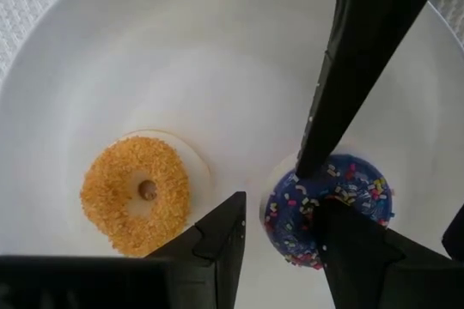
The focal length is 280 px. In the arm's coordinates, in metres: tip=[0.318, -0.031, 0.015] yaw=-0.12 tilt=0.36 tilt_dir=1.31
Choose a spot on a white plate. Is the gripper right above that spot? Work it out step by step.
White plate: at (73, 69)
Where the gripper would land: (273, 206)
Error right in the image: about -0.080 m
Error up in the image: about 0.055 m
Image right, in the arm's axes = (cos(yaw), sin(yaw)) = (cos(-0.12), sin(-0.12)) = (0.993, -0.120)
Image up, in the arm's axes = (-sin(yaw), cos(yaw)) = (0.120, 0.993)
Move = error right * image right + error up * image up = -0.080 * (0.993, -0.120) + 0.055 * (0.120, 0.993) = (-0.073, 0.064) m
New position = tip + move = (0.318, -0.031) + (-0.073, 0.064) = (0.245, 0.033) m
Distance to move = sqrt((-0.073)^2 + 0.064^2) = 0.097 m
Lined up (within 0.02 m)? 0.097 >= 0.02, so no
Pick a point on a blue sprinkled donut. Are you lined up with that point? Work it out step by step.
Blue sprinkled donut: at (348, 185)
Where the gripper would land: (273, 206)
Error right in the image: about 0.022 m
Error up in the image: about 0.010 m
Image right, in the arm's axes = (cos(yaw), sin(yaw)) = (cos(-0.12), sin(-0.12)) = (0.993, -0.120)
Image up, in the arm's axes = (-sin(yaw), cos(yaw)) = (0.120, 0.993)
Move = error right * image right + error up * image up = 0.022 * (0.993, -0.120) + 0.010 * (0.120, 0.993) = (0.023, 0.007) m
New position = tip + move = (0.318, -0.031) + (0.023, 0.007) = (0.341, -0.024) m
Distance to move = sqrt(0.023^2 + 0.007^2) = 0.024 m
Lined up (within 0.02 m)? 0.024 >= 0.02, so no
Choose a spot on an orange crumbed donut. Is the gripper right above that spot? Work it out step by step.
Orange crumbed donut: at (136, 193)
Where the gripper would land: (273, 206)
Error right in the image: about -0.051 m
Error up in the image: about 0.007 m
Image right, in the arm's axes = (cos(yaw), sin(yaw)) = (cos(-0.12), sin(-0.12)) = (0.993, -0.120)
Image up, in the arm's axes = (-sin(yaw), cos(yaw)) = (0.120, 0.993)
Move = error right * image right + error up * image up = -0.051 * (0.993, -0.120) + 0.007 * (0.120, 0.993) = (-0.050, 0.013) m
New position = tip + move = (0.318, -0.031) + (-0.050, 0.013) = (0.268, -0.018) m
Distance to move = sqrt((-0.050)^2 + 0.013^2) = 0.052 m
Lined up (within 0.02 m)? 0.052 >= 0.02, so no
